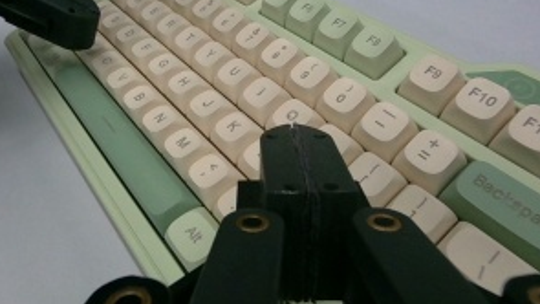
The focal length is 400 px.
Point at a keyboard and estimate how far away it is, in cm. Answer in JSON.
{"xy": [233, 54], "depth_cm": 18.5}
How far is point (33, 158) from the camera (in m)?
0.210
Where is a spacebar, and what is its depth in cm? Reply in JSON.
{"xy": [165, 198], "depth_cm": 14.5}
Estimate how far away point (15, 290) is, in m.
0.164
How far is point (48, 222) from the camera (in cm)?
18.3
